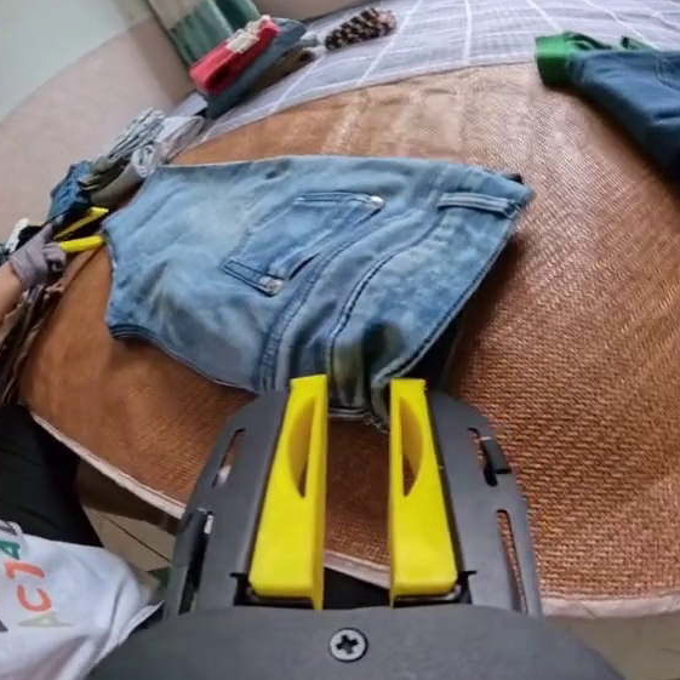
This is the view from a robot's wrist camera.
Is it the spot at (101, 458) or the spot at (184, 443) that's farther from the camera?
The spot at (101, 458)
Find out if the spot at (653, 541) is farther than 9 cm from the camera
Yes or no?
Yes
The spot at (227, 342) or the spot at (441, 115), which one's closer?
The spot at (227, 342)
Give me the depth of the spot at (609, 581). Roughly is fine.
12 cm
